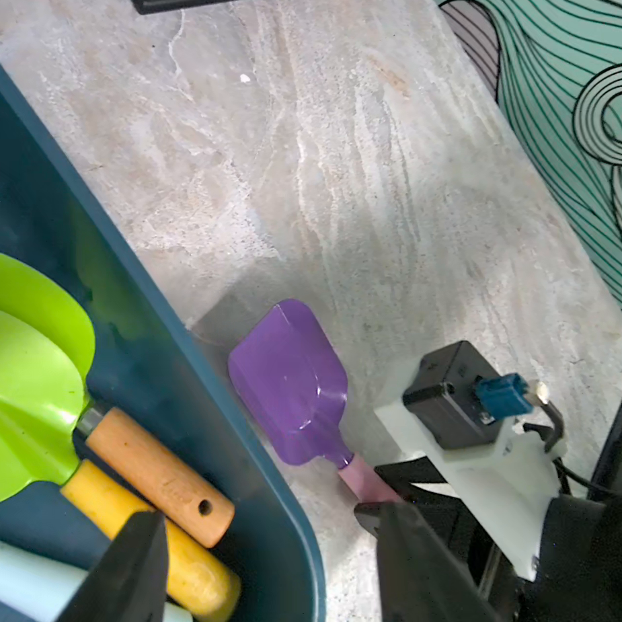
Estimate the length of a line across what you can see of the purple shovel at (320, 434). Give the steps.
Real size ≈ 12.6 cm
Edge pixels: (258, 323), (357, 499)
Size in pixels = √((357 - 258)² + (499 - 323)²) = 202 px
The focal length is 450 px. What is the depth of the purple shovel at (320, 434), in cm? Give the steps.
Depth = focal length · real size / size in pixels = 450 · 12.6 / 202 = 28.1 cm
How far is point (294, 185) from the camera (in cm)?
34.7
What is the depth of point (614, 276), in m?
0.598
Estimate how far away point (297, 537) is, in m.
0.202
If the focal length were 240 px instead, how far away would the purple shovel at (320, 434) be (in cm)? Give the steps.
Depth = focal length · real size / size in pixels = 240 · 12.6 / 202 = 15.0 cm
